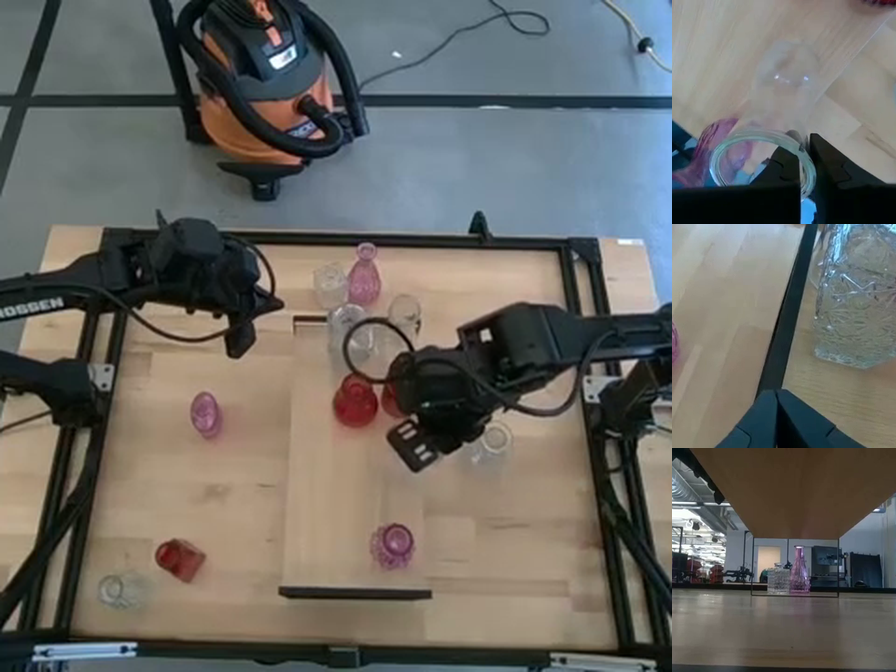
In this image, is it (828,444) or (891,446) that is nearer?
(828,444)

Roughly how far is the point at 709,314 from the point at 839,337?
26.4cm

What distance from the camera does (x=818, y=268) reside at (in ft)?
0.90

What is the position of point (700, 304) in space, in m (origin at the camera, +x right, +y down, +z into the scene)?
(-0.123, -0.046, 0.421)

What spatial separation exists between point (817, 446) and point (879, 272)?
11.1cm

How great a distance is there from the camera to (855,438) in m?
0.19

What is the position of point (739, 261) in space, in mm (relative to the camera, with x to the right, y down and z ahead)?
(-75, -124, 493)

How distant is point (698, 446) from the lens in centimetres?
30.1

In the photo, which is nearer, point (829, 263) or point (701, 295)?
point (829, 263)

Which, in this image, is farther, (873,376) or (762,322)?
(762,322)

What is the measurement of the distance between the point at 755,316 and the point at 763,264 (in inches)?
4.58

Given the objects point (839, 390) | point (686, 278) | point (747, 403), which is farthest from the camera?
point (686, 278)

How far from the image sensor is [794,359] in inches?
8.51

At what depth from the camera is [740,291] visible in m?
0.45

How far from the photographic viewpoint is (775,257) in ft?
1.69

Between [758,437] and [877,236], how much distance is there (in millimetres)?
121

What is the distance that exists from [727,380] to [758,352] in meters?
0.06

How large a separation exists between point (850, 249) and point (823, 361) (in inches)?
3.56

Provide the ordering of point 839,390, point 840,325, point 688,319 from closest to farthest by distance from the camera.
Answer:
1. point 840,325
2. point 839,390
3. point 688,319

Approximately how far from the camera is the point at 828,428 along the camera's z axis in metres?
0.07

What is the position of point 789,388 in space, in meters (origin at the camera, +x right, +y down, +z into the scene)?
(0.003, 0.036, 0.200)

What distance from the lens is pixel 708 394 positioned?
0.34 m

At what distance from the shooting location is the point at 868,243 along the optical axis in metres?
0.15
